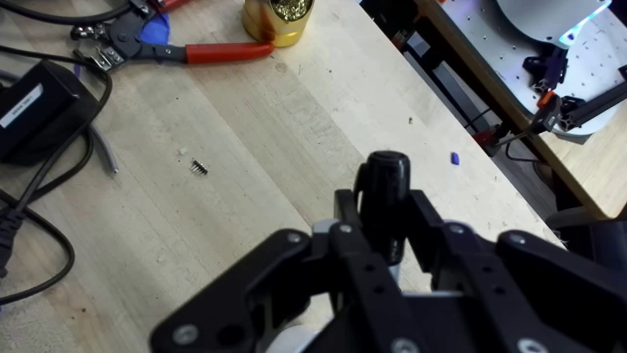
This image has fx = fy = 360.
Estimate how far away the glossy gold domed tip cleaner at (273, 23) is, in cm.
37.1
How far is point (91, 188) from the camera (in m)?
0.281
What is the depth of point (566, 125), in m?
0.550
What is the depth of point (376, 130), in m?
0.384
